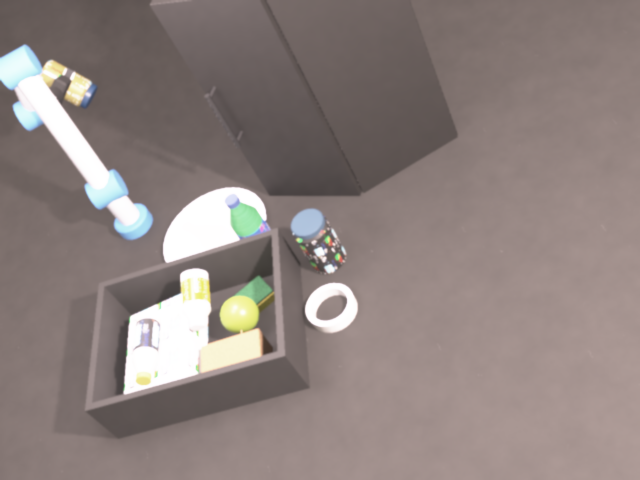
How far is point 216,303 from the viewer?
1.857 meters

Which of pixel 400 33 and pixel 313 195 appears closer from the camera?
pixel 400 33

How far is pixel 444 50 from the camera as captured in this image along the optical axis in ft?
6.830

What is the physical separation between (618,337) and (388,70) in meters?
0.649

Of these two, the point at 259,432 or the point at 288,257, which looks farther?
the point at 288,257

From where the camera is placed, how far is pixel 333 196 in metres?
1.926

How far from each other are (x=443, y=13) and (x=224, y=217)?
73.2 centimetres

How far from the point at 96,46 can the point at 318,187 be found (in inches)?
43.08

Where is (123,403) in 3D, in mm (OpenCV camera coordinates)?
(-361, 300, 1642)

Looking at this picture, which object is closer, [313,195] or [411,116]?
[411,116]

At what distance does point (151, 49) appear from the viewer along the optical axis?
2.536 m

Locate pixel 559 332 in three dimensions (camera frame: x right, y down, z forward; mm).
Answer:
(411, 159, 1534)

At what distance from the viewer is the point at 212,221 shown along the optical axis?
2009 millimetres

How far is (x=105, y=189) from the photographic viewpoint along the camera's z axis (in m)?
1.969

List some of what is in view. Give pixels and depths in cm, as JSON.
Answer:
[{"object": "bottle", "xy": [195, 298], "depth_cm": 171.2}]

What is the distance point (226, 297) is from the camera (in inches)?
73.10

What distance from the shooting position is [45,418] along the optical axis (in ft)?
6.034

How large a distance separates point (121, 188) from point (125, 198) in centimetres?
4.8
